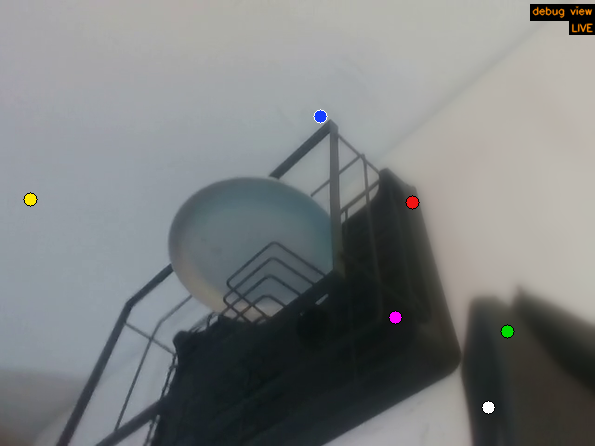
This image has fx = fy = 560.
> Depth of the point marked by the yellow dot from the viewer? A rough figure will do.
85 centimeters.
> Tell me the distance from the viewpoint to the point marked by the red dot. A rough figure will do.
65 centimeters.
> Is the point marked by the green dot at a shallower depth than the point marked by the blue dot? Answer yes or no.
Yes.
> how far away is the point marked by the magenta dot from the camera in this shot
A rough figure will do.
46 centimeters.
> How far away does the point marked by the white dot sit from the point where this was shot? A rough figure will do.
10 centimeters.
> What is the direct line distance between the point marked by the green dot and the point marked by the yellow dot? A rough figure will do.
87 centimeters.
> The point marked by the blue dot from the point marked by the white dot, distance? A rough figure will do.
71 centimeters.
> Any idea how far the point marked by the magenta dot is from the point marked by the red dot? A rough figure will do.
22 centimeters.
